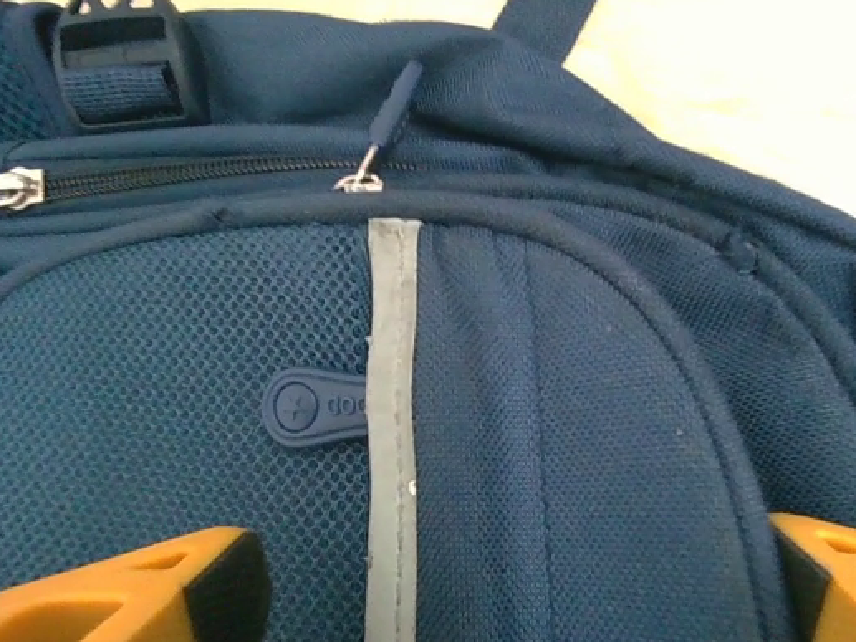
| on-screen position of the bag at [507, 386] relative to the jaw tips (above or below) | above |
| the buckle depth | 14.6 cm |
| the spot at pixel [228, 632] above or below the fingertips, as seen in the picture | below |
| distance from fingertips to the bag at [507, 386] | 2.3 cm |
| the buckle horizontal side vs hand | left |
